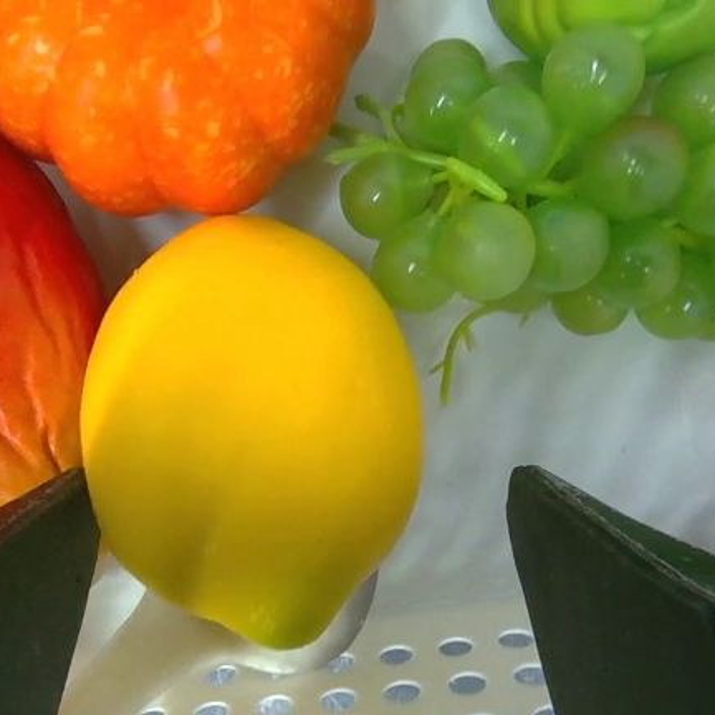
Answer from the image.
Looking at the picture, is the orange pumpkin at (x=171, y=95) down or up from the white basket at (x=633, y=412)? Just say which. Answer in JSON. Answer: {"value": "up"}
Hey, is the white basket at (x=633, y=412) off to the right of your fingertips? Answer in JSON. Answer: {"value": true}
From the camera's view, is the orange pumpkin at (x=171, y=95) to the left of my hand? Answer in JSON. Answer: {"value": true}
one word, left or right: which side of the yellow fruit at (x=254, y=398) is the white basket at (x=633, y=412) on in the picture? Answer in JSON. Answer: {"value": "right"}
Which way, closer to the camera or farther from it, must the yellow fruit at (x=254, y=398) be carried to arrive at the white basket at (x=633, y=412)? Answer in JSON. Answer: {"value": "farther"}
The orange pumpkin at (x=171, y=95) is the goal; which way does the white basket at (x=633, y=412) move relative to the camera: farther or closer? Answer in JSON. Answer: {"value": "closer"}
To land on the yellow fruit at (x=254, y=398), should the orange pumpkin at (x=171, y=95) move up or down on screen? Answer in JSON. Answer: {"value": "down"}
